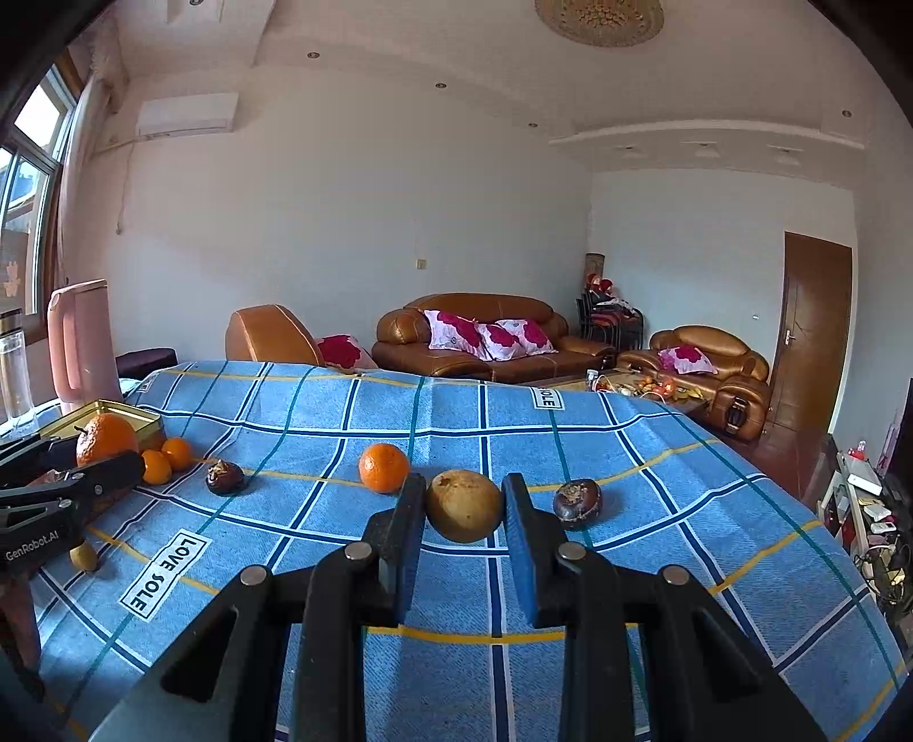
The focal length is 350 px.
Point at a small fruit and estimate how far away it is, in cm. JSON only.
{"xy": [382, 464], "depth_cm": 29.1}
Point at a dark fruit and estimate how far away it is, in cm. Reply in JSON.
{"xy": [578, 498], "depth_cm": 26.2}
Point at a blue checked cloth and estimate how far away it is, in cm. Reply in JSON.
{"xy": [464, 670], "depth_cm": 14.2}
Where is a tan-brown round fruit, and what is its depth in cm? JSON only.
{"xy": [464, 505], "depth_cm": 10.3}
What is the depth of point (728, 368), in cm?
257.5
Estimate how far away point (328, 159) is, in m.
2.124
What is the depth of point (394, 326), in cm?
260.2
